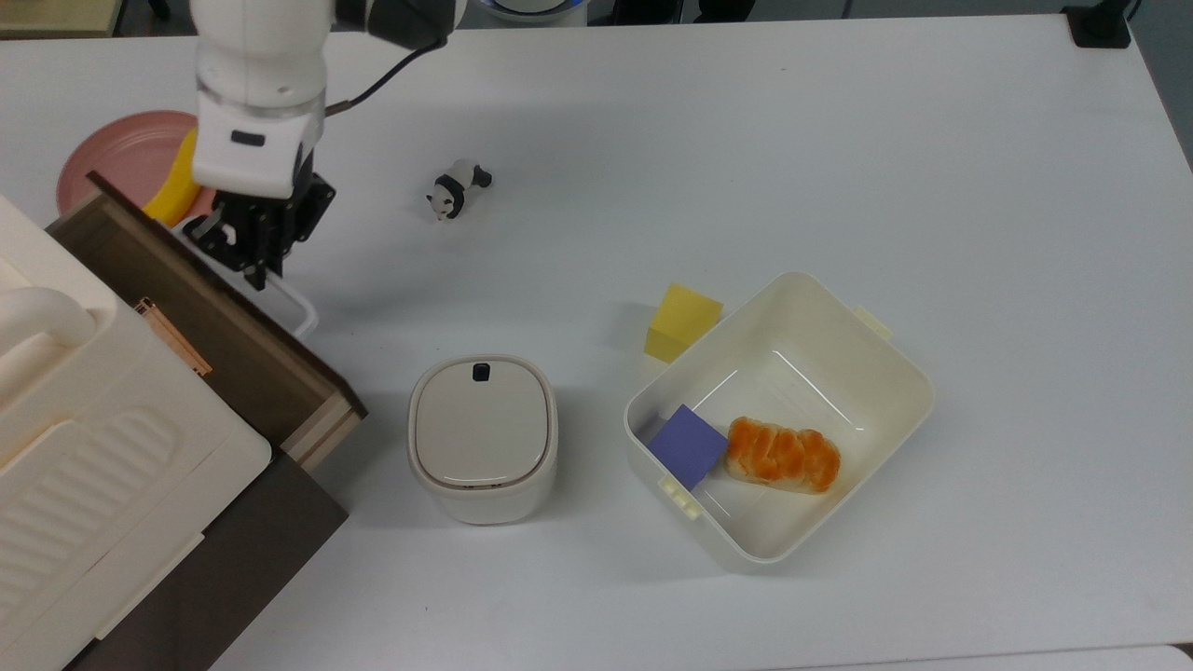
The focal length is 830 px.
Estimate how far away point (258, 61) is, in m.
0.535
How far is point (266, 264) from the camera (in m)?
0.761
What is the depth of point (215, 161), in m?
0.553
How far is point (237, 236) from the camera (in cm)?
70.8
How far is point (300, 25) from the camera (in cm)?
52.6
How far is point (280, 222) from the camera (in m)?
0.703
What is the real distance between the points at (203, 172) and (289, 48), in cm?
10.0
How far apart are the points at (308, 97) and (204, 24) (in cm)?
7.8
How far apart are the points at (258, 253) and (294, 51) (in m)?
0.226
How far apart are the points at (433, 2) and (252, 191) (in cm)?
18.4
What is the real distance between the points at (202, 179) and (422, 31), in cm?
18.8
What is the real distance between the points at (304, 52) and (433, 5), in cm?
10.3
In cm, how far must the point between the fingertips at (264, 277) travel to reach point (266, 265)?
1.1
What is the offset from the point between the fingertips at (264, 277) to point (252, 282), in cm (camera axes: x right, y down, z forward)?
-0.3, 0.6, -1.9
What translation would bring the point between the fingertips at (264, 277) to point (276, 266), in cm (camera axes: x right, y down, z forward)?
1.6, -0.9, -1.3
